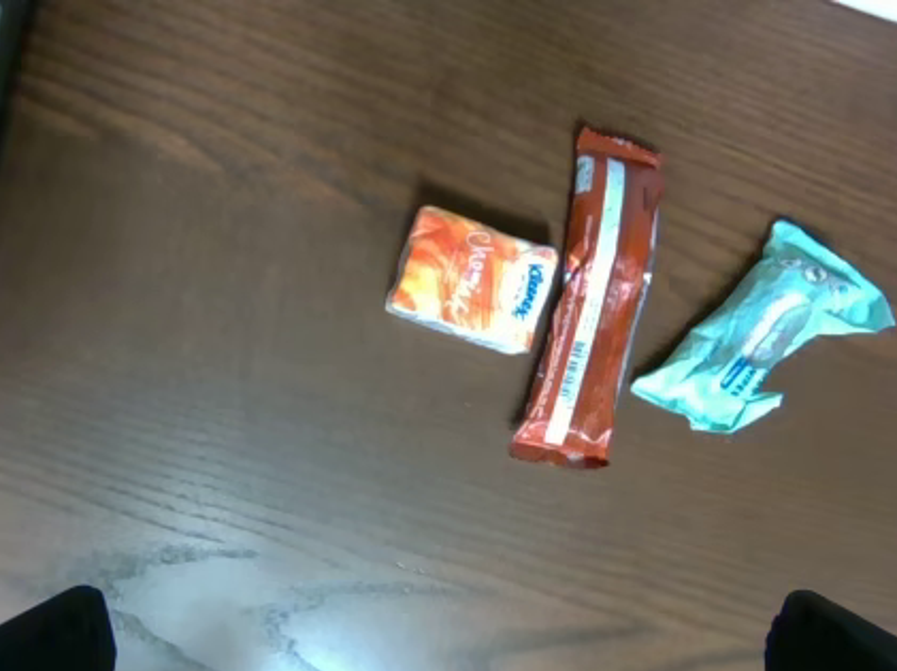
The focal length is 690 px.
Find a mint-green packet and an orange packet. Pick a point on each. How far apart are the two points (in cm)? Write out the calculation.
Mint-green packet: pixel (806, 297), depth: about 35.0 cm
Orange packet: pixel (476, 280), depth: about 33.4 cm
Gap in the image plane: about 16.9 cm
Depth gap = 35.0 - 33.4 = 1.6 cm
Total distance = sqrt(gap in the image plane^2 + depth gap^2) = sqrt(16.9^2 + 1.6^2) = 17.0 cm
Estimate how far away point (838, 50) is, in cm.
38.6
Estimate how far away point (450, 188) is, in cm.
36.0
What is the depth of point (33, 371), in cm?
33.8
